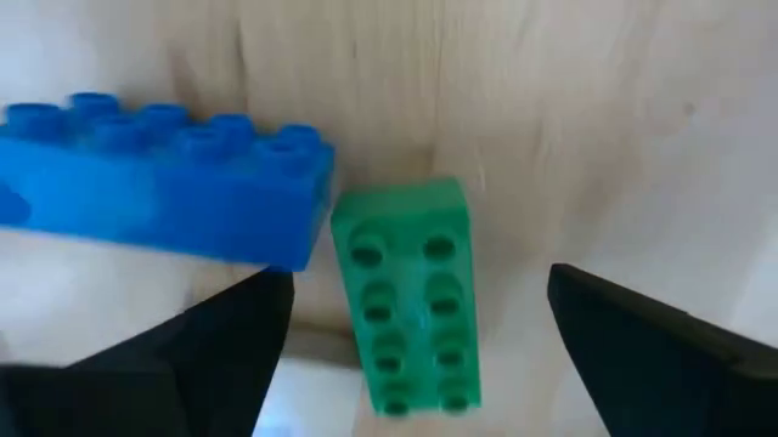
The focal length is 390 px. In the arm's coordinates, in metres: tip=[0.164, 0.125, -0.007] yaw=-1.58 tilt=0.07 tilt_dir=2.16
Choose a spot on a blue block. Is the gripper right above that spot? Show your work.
Blue block: at (144, 177)
Where the gripper would land: (424, 281)
Error right in the image ≈ -0.056 m
Error up in the image ≈ 0.037 m
Image right, in the arm's axes = (cos(yaw), sin(yaw)) = (cos(-1.58), sin(-1.58)) = (-0.009, -1.000)
Image up, in the arm's axes = (-sin(yaw), cos(yaw)) = (1.000, -0.009)
Move = error right × image right + error up × image up = -0.056 × (-0.009, -1.000) + 0.037 × (1.000, -0.009) = (0.038, 0.056) m
Goal = tip + move = (0.164, 0.125) + (0.038, 0.056) = (0.202, 0.181) m
Length of the move = √(0.038² + 0.056²) = 0.068 m
Lined up (within 0.02 m)? 0.068 ≥ 0.02, so no
